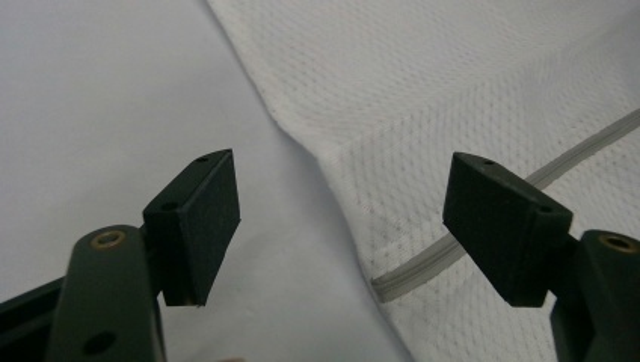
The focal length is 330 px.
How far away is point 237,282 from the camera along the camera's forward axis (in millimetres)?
142

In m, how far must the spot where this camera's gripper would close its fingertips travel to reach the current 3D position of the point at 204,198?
0.048

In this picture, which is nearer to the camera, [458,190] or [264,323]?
[458,190]

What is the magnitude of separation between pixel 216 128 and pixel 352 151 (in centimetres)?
7.1

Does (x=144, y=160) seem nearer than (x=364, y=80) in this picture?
Yes

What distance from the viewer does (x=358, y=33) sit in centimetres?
21.1

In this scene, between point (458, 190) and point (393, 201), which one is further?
point (393, 201)

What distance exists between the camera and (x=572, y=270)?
0.232 feet

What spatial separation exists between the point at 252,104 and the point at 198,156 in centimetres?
4.1

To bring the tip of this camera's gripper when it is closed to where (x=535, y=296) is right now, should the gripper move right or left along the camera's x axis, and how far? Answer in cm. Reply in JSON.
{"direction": "right", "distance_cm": 4.2}

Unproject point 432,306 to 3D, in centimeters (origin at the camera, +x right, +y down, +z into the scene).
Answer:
(5.3, 5.9, 15.4)

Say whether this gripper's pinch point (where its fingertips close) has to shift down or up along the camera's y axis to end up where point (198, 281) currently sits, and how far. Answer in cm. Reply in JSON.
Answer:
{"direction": "down", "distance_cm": 2.2}

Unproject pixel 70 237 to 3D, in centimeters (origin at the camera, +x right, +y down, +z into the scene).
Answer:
(-10.3, 2.3, 13.4)

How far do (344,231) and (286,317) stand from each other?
4.8 cm

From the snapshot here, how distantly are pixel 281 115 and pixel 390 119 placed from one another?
61 mm

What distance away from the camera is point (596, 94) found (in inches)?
9.25

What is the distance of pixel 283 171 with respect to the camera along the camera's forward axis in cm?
16.6

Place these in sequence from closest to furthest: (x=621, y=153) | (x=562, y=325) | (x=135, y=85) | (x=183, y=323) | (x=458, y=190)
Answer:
(x=562, y=325) < (x=458, y=190) < (x=183, y=323) < (x=135, y=85) < (x=621, y=153)

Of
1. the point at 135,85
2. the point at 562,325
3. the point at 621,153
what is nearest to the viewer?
the point at 562,325

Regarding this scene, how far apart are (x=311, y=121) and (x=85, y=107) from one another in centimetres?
11.1

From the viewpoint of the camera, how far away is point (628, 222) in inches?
7.81

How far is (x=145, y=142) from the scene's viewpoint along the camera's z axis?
6.15 inches

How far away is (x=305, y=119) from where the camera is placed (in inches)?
7.01

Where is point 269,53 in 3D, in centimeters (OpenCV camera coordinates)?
(-3.0, -7.4, 19.0)

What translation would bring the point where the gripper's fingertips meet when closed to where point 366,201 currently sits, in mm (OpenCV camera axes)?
(13, 8, 54)

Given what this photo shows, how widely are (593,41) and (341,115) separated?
227 millimetres

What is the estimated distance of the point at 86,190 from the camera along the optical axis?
0.142 meters
